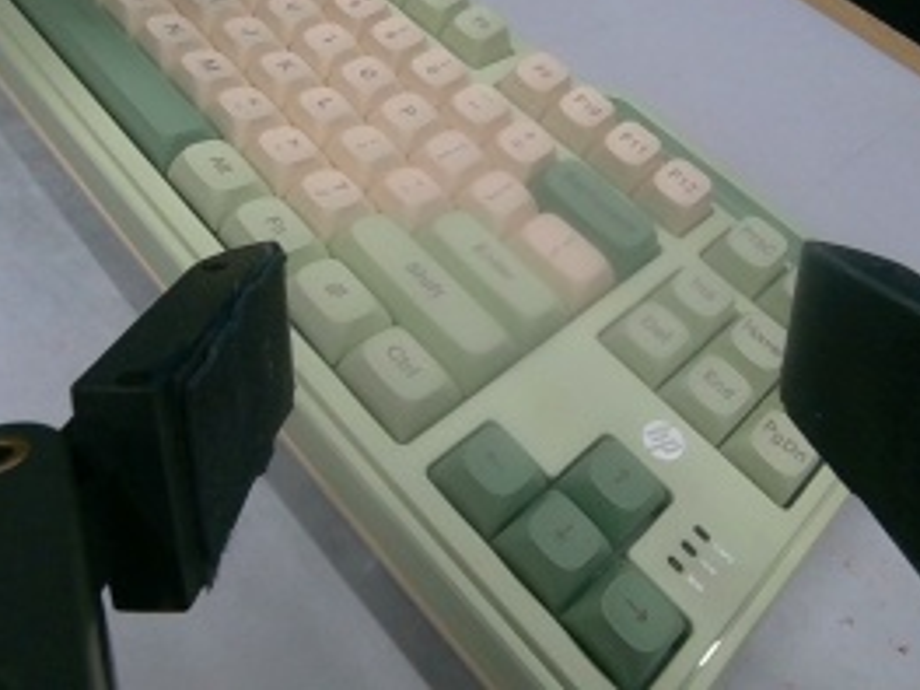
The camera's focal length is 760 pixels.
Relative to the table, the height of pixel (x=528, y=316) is 1.2 inches.
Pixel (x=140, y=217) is 0.7 inches above the table.
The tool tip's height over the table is 3.2 inches.
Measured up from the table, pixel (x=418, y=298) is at 1.2 inches.
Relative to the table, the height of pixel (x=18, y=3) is 0.8 inches.
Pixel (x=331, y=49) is 1.2 inches above the table.
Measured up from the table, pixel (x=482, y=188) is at 1.2 inches.
